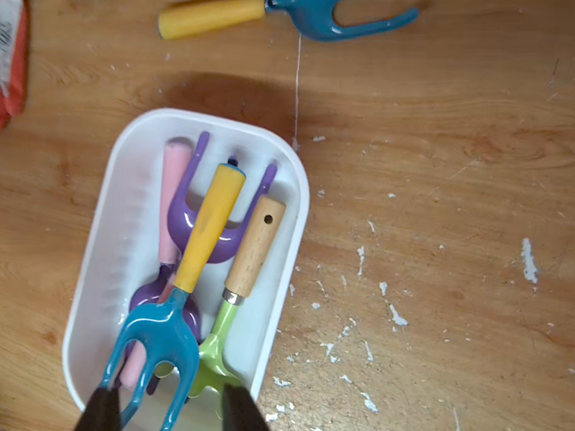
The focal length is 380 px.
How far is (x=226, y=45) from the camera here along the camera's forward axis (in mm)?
354

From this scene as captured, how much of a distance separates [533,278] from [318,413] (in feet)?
0.579

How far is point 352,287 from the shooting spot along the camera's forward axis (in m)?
0.332

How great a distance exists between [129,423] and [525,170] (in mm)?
340

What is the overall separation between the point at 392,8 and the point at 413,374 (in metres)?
0.266

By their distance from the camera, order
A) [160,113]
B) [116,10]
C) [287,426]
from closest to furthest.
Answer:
[160,113], [287,426], [116,10]

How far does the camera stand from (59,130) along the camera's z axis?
0.375m

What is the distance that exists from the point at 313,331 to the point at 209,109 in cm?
20.5

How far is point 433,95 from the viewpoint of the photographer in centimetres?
33.0

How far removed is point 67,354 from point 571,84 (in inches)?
16.47

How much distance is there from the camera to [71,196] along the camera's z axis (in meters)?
0.369

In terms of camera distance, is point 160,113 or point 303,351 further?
point 303,351

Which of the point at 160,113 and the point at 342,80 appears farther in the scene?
the point at 342,80

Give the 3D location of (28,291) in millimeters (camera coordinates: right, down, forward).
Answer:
(-287, 81, 371)

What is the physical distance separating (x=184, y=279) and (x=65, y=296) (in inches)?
6.70

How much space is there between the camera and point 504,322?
1.049ft

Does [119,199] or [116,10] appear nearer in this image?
[119,199]

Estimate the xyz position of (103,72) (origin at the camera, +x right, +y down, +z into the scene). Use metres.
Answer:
(-0.197, -0.144, 0.370)

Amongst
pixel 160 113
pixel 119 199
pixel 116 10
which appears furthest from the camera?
pixel 116 10

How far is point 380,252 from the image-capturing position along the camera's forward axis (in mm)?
330

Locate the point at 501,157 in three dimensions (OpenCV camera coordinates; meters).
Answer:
(0.144, -0.040, 0.324)

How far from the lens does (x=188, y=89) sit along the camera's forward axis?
35.7 centimetres

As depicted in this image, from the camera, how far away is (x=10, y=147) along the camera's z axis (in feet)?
1.255
